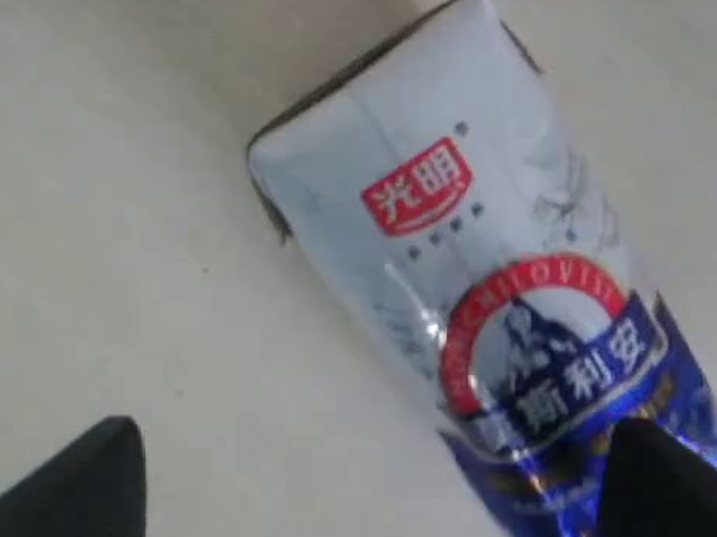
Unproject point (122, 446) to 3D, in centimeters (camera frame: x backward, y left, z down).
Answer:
(-10.4, 3.2, 2.4)

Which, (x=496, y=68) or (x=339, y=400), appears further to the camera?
(x=339, y=400)

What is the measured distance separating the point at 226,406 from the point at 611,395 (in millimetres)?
89

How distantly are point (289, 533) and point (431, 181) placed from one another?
107 millimetres

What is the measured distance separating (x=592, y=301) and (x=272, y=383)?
3.20 inches

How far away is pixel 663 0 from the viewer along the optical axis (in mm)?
159

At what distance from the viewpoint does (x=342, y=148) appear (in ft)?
0.376

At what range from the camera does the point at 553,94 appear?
162mm

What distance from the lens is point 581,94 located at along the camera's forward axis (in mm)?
163

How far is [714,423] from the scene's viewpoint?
0.137m

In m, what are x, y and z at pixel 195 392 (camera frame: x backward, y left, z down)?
(-0.174, 0.037, 0.028)

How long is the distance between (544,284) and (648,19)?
0.076 m

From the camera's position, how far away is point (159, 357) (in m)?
0.172

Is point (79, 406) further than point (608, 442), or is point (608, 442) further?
point (79, 406)

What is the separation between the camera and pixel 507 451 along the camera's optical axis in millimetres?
124

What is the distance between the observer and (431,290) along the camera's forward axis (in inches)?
4.67

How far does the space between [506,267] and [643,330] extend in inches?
1.12

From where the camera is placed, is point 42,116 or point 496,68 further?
point 42,116

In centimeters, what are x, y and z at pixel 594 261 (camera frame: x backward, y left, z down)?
(-12.0, -3.7, -0.1)

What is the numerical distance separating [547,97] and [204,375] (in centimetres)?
9.9

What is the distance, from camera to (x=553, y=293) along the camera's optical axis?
4.65 inches
